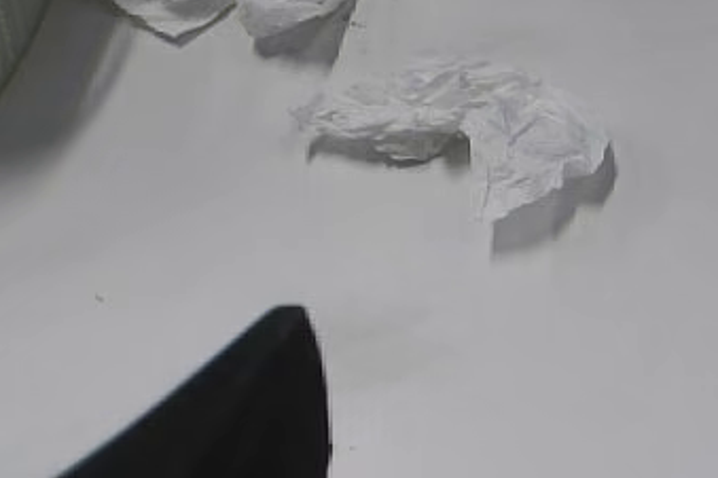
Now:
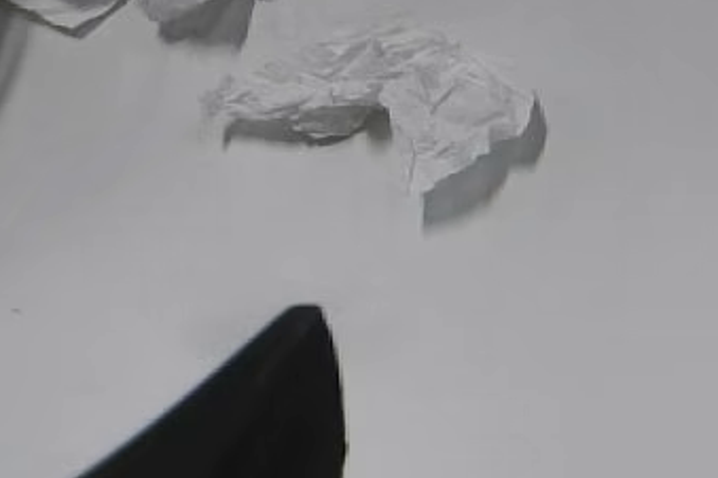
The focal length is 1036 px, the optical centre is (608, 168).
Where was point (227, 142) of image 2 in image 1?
[311, 157]
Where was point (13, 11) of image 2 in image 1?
[121, 16]
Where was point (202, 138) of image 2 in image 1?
[287, 151]
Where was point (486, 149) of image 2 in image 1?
[559, 183]
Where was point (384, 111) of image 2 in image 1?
[465, 139]
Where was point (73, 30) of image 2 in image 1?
[174, 38]
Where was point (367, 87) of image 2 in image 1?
[451, 115]
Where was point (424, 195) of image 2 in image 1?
[495, 223]
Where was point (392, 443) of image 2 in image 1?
[447, 460]
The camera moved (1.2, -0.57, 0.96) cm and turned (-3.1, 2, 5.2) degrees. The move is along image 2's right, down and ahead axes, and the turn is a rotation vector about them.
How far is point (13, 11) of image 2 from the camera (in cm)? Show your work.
Match in image 1: (121, 16)
Lens distortion: too large to triangulate
Depth ≈ 43.2 cm
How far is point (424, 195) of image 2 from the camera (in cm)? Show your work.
Match in image 1: (495, 223)
Lens distortion: small
With the camera's turn undone = (495, 223) rotated by (3.1, -2, -5.2) degrees = (461, 179)
Parallax in x = 461 − 424 = 37 px
Pixels from centre = 461 − 608 = -147 px
Depth = (focal length × move right − pixels from centre × move ahead) ÷ parallax = (1036 × 1.2 − (-147) × 0.96) ÷ 37 = (1243.2 − (-141.12)) ÷ 37 = 1384.32 ÷ 37 = 37.4 cm
